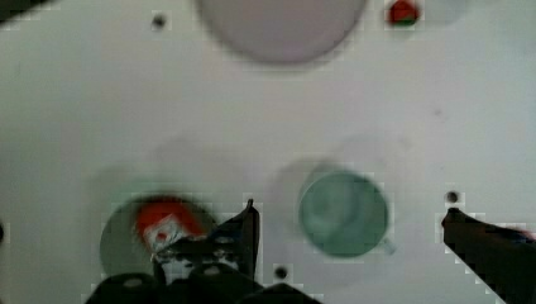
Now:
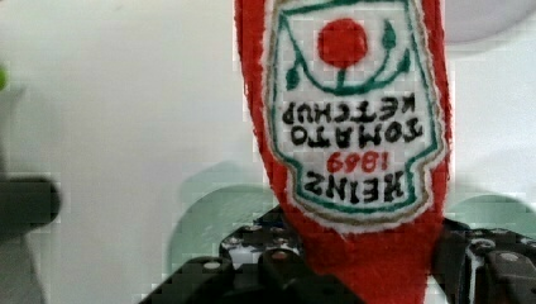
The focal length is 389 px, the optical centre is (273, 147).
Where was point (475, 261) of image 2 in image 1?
on the gripper
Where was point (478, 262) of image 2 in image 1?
on the gripper
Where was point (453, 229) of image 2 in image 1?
on the gripper
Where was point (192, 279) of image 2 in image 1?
on the gripper
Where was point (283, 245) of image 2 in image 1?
on the gripper
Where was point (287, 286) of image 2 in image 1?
on the gripper
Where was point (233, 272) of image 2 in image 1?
on the gripper
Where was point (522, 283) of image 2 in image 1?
on the gripper
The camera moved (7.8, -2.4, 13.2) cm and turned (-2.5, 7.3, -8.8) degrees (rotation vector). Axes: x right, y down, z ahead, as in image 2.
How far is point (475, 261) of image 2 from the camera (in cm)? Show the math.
Match in image 1: it moves with the camera, so can't triangulate
Depth ≈ 11.6 cm
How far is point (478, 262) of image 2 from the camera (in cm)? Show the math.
Match in image 1: it moves with the camera, so can't triangulate
Depth ≈ 11.5 cm
